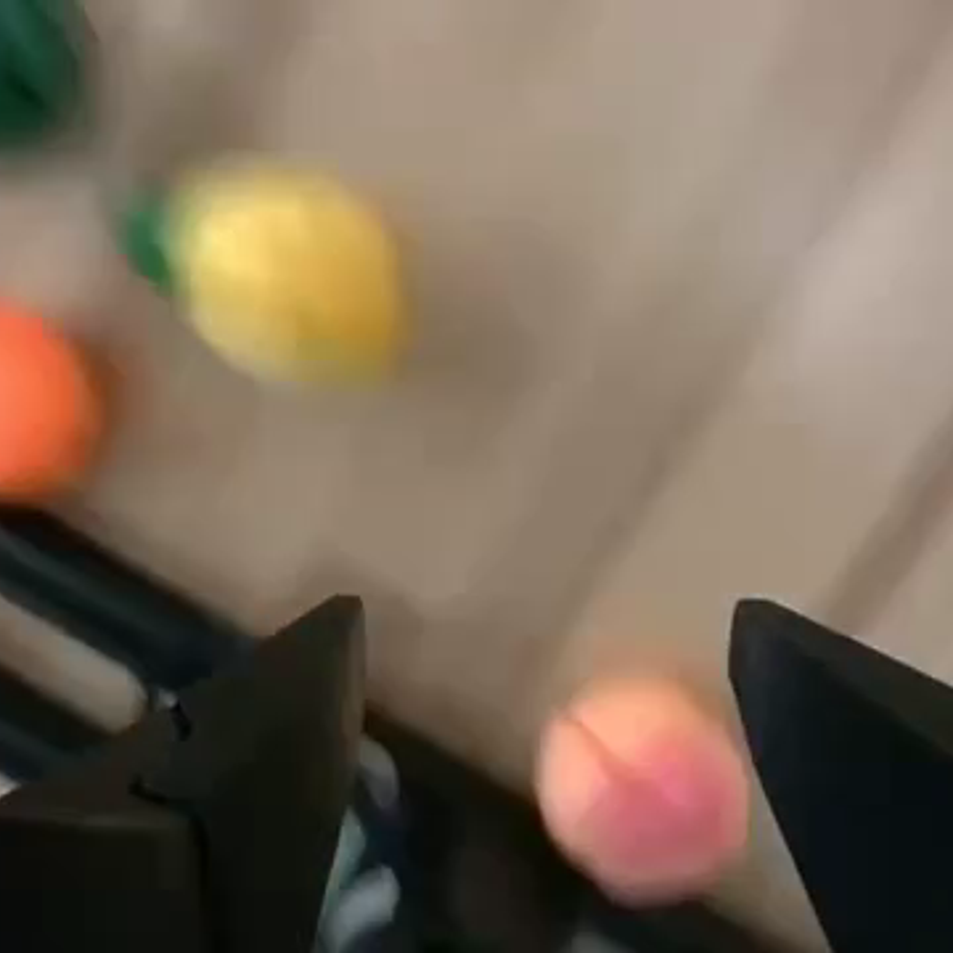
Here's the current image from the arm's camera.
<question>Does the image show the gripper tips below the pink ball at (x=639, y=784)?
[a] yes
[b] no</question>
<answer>b</answer>
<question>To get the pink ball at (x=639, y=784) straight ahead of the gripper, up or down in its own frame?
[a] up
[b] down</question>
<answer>b</answer>
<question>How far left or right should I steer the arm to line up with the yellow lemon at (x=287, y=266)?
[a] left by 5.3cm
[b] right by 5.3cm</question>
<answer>a</answer>
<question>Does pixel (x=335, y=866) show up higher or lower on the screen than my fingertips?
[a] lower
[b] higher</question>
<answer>a</answer>
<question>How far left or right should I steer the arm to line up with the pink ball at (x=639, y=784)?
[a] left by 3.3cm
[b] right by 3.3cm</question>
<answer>b</answer>
